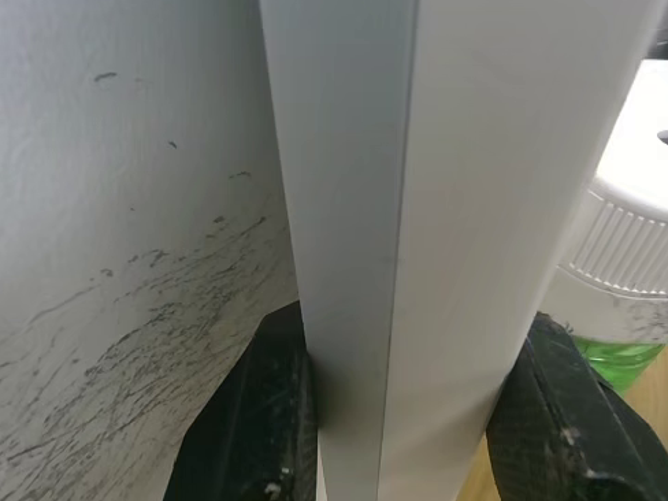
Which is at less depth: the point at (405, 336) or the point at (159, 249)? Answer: The point at (405, 336)
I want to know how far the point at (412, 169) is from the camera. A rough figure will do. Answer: Approximately 0.05 meters
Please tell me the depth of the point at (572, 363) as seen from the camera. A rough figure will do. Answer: Approximately 0.07 meters
